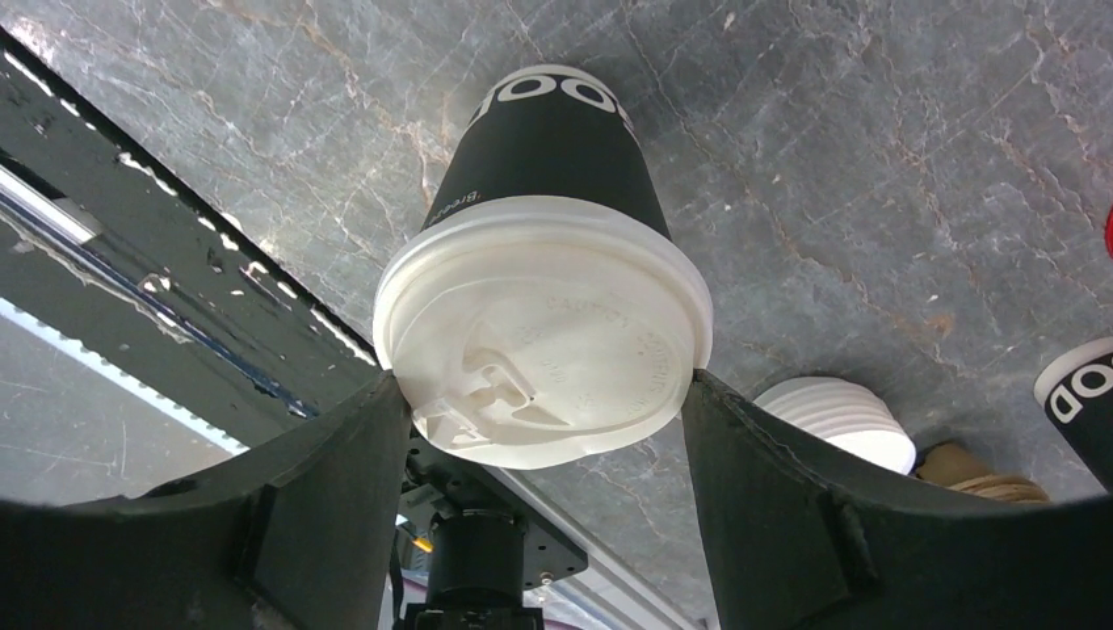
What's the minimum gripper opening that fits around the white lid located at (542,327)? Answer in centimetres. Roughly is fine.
8
